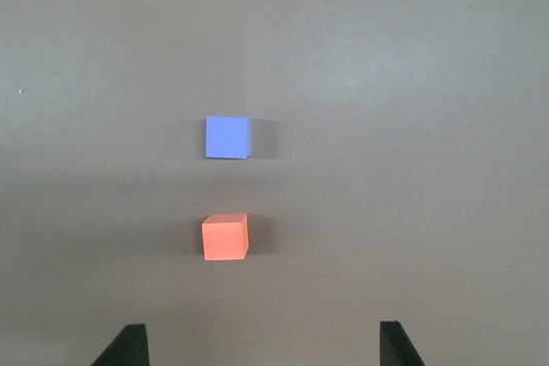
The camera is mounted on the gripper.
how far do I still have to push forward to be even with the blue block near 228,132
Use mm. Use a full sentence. Along the gripper's pointing direction, the blue block near 228,132 lies ahead of the fingertips by 434 mm.
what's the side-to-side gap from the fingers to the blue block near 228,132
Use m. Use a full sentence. For the fingers to line up with the blue block near 228,132, the hand should shift 0.077 m left.
